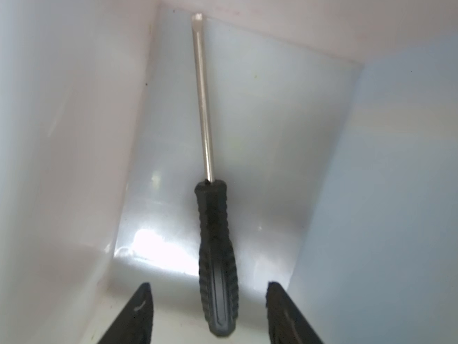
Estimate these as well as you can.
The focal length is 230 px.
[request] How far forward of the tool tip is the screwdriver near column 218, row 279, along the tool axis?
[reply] 0.018 metres
